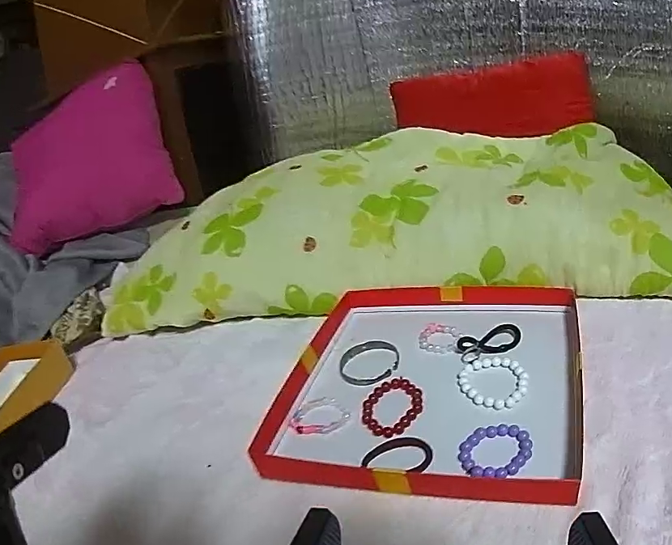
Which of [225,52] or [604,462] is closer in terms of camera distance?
[604,462]

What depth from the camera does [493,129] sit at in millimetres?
958

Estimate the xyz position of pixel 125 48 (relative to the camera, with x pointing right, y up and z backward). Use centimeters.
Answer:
(-49.9, 53.0, -98.9)

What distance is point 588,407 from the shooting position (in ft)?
1.248

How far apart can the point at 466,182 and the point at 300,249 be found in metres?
0.227

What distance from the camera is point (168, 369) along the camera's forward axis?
607 mm

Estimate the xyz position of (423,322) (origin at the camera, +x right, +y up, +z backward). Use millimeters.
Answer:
(97, -55, -547)

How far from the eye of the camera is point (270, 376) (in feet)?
1.770

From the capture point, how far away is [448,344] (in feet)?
1.626

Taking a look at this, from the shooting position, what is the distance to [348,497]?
359 millimetres

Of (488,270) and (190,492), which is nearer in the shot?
(190,492)

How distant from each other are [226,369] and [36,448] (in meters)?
0.427

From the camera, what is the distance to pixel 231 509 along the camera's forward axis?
38.0 cm

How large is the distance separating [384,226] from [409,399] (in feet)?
0.788

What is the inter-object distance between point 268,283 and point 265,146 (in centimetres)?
71.3

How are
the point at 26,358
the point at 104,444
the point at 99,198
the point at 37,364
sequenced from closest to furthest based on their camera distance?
1. the point at 104,444
2. the point at 37,364
3. the point at 26,358
4. the point at 99,198

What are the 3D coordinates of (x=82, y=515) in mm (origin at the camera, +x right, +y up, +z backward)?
(-269, -217, -411)

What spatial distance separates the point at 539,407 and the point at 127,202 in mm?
841

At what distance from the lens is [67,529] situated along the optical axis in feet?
1.311

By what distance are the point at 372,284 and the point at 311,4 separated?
0.793m

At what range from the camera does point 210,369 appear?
581 millimetres

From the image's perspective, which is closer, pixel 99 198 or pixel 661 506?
pixel 661 506

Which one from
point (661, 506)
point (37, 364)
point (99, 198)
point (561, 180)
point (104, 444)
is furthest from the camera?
point (99, 198)
